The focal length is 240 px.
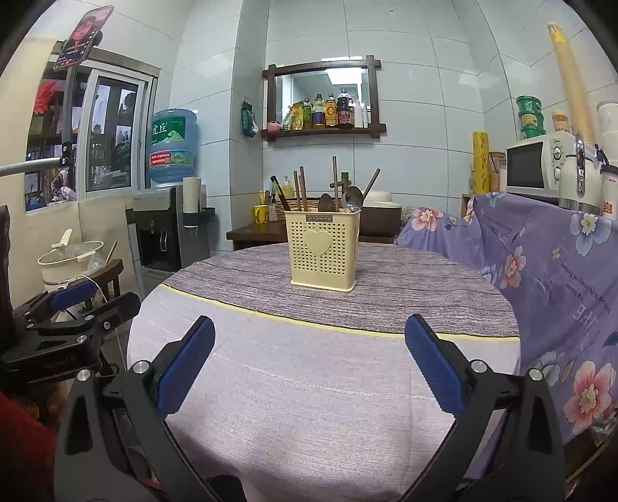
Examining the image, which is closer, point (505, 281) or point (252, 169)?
point (505, 281)

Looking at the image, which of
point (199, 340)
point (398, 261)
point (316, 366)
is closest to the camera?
point (199, 340)

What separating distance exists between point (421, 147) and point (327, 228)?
116.9 cm

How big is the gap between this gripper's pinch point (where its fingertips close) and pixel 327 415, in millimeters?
133

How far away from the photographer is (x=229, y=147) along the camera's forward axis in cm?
109.4

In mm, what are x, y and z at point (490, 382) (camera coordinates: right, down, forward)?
(59, 44, 52)

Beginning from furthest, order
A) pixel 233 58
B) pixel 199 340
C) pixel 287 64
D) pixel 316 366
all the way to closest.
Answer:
pixel 287 64 > pixel 233 58 > pixel 316 366 > pixel 199 340

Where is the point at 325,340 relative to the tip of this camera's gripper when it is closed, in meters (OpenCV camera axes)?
(0.020, 0.088, 0.178)

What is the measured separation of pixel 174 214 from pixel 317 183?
0.858 m

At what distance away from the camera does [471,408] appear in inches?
1.75

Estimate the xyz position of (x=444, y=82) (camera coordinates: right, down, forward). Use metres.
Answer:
(0.862, -1.071, 1.056)

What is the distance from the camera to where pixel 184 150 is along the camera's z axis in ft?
3.263

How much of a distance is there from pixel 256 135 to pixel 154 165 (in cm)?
66.8

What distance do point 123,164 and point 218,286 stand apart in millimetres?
1107

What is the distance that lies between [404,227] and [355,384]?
887 mm

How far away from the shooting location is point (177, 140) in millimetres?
942

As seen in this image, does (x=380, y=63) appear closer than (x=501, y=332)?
No

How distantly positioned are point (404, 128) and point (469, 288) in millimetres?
1170

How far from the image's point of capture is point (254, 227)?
1.237 metres

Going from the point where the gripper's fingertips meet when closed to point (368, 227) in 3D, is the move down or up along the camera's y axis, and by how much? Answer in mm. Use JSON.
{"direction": "up", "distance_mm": 126}

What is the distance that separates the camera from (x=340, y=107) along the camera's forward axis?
1182 mm

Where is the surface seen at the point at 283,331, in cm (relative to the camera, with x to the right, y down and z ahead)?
(-3.8, 12.0, 33.0)

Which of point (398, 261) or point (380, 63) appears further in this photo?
point (380, 63)

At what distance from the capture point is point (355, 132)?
125.3cm

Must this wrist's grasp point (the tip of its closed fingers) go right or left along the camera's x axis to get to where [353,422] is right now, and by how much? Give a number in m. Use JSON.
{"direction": "right", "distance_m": 0.039}

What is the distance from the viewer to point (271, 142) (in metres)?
1.436

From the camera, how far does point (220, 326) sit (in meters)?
0.339
